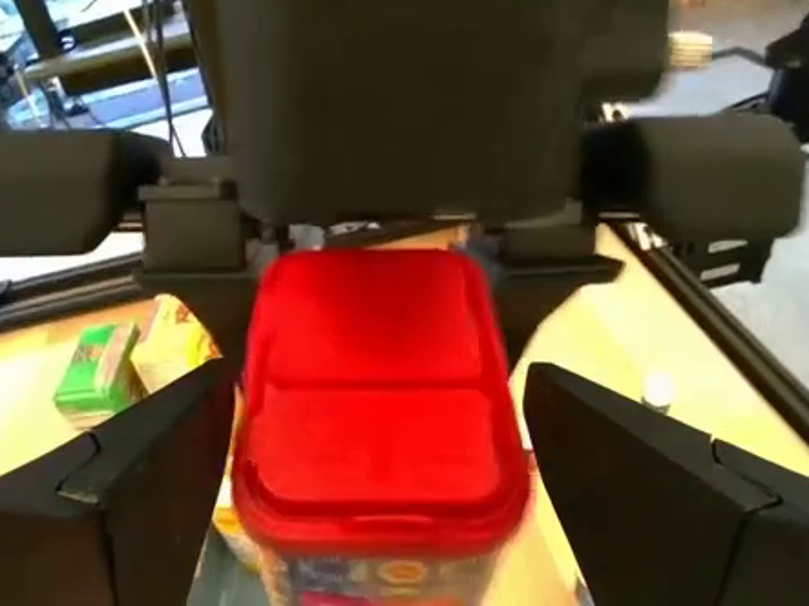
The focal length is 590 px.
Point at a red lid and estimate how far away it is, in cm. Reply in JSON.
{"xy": [380, 470], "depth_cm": 8.6}
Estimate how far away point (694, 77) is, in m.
2.457
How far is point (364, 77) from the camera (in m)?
0.072
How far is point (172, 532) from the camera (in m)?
0.077
